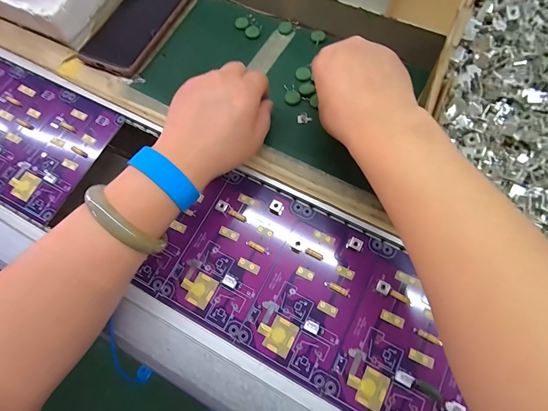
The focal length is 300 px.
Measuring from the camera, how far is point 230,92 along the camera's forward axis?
232mm

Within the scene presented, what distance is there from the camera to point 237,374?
9.60 inches

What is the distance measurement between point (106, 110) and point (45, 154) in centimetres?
8.3

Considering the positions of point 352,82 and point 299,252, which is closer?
point 352,82

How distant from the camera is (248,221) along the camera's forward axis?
0.29 metres

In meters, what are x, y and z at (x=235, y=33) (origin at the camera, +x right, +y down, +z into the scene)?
(-0.049, -0.216, 0.371)

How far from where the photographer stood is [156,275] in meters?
0.28

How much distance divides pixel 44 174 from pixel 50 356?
21.4 centimetres

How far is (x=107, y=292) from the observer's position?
8.30 inches

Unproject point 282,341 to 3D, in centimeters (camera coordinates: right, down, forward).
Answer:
(0.7, 12.0, 26.0)

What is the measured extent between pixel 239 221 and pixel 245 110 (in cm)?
11.0

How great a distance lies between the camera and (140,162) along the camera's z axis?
227 millimetres

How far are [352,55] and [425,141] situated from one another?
9.2cm

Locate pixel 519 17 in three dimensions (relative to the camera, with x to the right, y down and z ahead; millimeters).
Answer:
(206, -158, 248)

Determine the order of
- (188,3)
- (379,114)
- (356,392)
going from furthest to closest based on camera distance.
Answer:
(188,3)
(356,392)
(379,114)

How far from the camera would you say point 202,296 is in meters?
0.27

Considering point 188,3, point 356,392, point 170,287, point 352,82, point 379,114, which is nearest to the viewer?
point 379,114

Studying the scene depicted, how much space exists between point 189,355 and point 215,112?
0.20 m

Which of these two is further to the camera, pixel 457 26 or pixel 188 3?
pixel 188 3

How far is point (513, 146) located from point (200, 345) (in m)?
0.33

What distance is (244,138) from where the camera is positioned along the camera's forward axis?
24.6 cm

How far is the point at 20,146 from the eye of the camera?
1.109 ft

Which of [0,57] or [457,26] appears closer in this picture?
[457,26]
